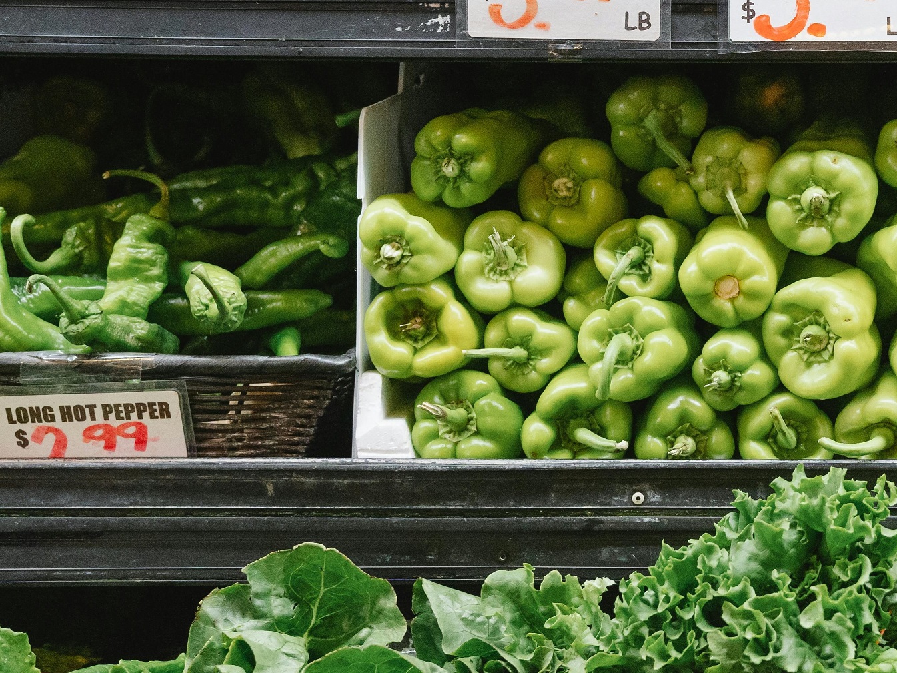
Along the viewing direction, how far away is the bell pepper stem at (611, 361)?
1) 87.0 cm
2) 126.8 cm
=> 1
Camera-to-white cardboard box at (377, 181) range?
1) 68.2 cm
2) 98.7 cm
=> 2
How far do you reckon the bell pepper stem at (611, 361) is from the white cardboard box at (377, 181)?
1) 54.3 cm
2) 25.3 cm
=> 2
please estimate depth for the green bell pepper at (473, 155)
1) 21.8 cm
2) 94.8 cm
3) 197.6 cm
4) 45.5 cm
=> 2
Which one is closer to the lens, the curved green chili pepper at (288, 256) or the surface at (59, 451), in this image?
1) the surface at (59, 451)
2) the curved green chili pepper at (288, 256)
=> 1
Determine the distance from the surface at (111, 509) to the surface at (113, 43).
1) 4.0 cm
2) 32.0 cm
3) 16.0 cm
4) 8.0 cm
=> 2
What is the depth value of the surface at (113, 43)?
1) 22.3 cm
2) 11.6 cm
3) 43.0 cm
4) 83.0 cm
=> 4
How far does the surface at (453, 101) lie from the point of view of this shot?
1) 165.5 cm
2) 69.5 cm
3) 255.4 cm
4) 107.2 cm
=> 4
